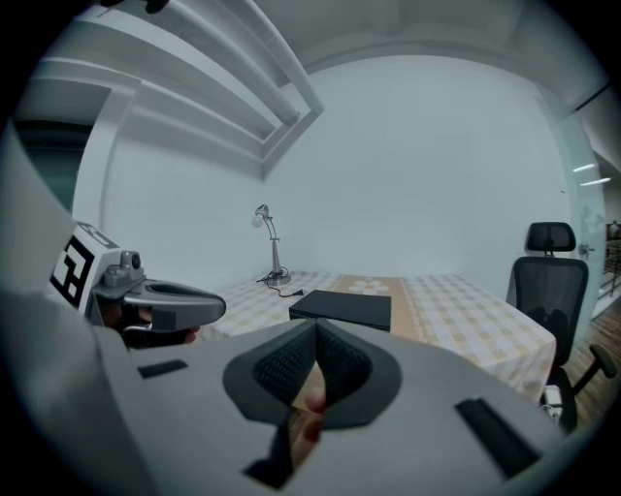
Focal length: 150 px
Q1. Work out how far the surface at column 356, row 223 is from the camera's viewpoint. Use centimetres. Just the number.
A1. 79.8

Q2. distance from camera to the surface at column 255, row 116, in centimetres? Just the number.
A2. 81.8

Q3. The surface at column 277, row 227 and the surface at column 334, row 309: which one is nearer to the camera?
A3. surface at column 334, row 309

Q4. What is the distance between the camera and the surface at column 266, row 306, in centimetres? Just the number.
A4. 50.8

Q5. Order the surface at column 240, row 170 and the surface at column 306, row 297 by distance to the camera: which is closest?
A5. surface at column 306, row 297

